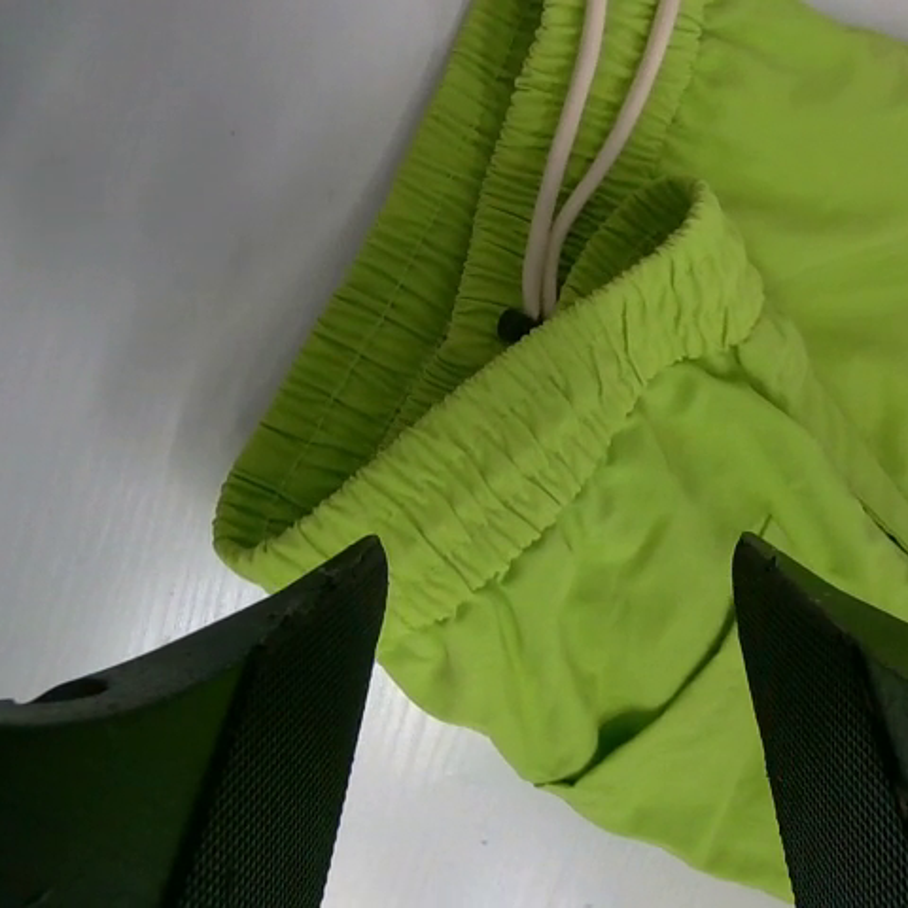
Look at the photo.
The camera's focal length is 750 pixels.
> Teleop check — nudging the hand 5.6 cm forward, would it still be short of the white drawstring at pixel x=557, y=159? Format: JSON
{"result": true}
